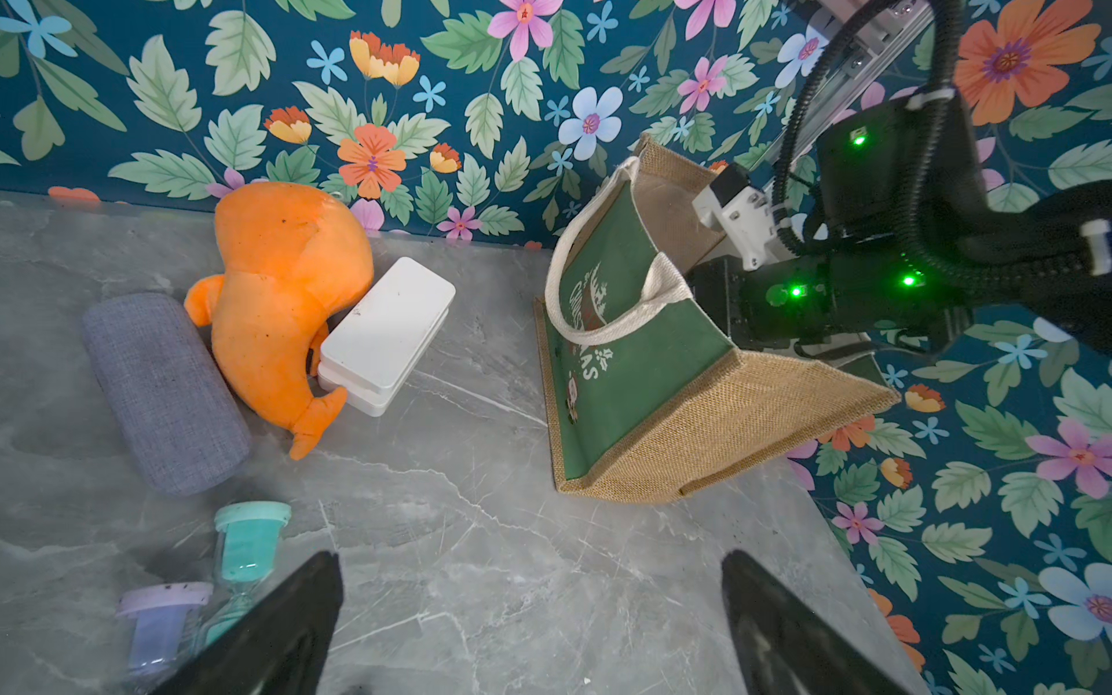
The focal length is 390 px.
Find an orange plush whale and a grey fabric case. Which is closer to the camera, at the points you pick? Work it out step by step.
Orange plush whale: pixel (291, 240), depth ≈ 31.4 cm
Grey fabric case: pixel (171, 401), depth ≈ 26.7 cm
Compare the depths: 26.7 < 31.4
Answer: grey fabric case
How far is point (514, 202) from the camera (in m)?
0.531
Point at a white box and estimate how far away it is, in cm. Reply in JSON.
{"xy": [372, 351], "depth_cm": 33.4}
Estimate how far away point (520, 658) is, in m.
0.313
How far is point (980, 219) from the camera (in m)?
0.186
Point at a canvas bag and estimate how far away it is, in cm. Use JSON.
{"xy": [673, 409], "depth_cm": 28.9}
